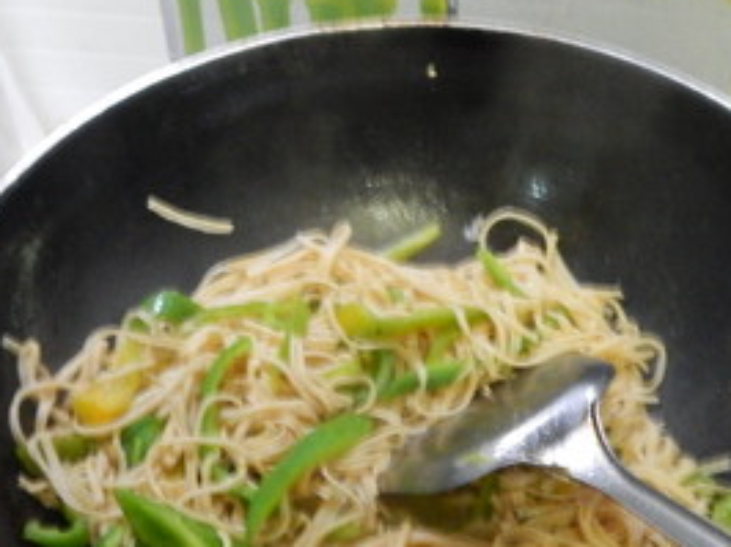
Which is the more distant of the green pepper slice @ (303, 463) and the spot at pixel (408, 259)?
Of the green pepper slice @ (303, 463) and the spot at pixel (408, 259), the one with the larger depth is the spot at pixel (408, 259).
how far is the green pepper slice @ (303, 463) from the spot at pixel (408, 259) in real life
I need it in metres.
Measured point to point, the spot at pixel (408, 259) and the green pepper slice @ (303, 463) are 0.118 m apart.
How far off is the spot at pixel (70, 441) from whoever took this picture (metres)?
The estimated depth of the spot at pixel (70, 441) from the camera is 0.496 m.
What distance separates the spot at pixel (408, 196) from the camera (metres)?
The spot at pixel (408, 196) is at a depth of 0.586 m.
